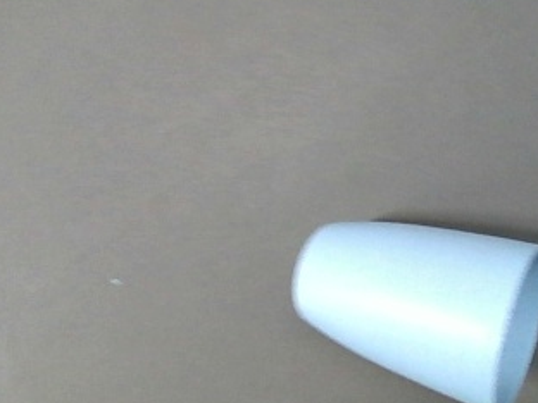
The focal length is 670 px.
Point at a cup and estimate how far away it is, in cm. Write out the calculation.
Position in the image: (425, 314)
Opposite edges: (402, 375), (432, 228)
Size in the image = √((432 − 402)² + (375 − 228)²) = 150 px
Physical size ≈ 6.8 cm
Depth = focal length × physical size ÷ size in the image = 670 × 6.8 ÷ 150 = 30.4 cm
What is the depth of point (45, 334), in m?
0.501
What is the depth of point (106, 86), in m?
0.437
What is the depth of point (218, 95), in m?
0.397
